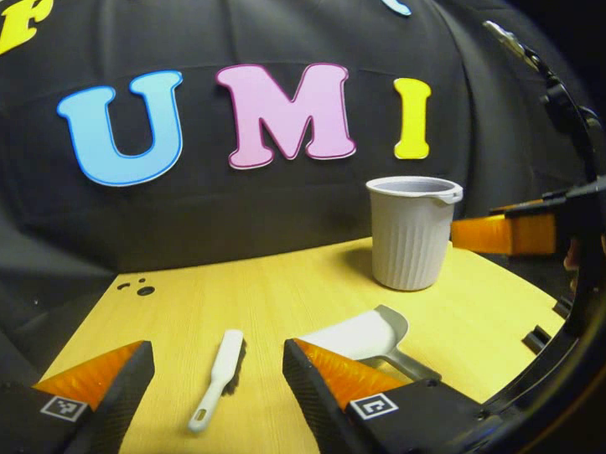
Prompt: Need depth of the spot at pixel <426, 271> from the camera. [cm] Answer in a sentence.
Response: The spot at pixel <426, 271> sits 56.2 cm from the camera.

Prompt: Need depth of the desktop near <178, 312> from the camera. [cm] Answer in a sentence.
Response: The desktop near <178, 312> sits 56.4 cm from the camera.

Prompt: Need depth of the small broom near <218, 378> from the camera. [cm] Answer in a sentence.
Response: The small broom near <218, 378> sits 32.2 cm from the camera.

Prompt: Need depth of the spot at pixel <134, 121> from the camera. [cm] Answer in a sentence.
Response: The spot at pixel <134, 121> sits 50.5 cm from the camera.

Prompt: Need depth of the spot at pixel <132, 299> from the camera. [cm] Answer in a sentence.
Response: The spot at pixel <132, 299> sits 60.6 cm from the camera.

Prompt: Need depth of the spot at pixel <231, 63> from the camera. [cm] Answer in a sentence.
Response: The spot at pixel <231, 63> sits 52.9 cm from the camera.

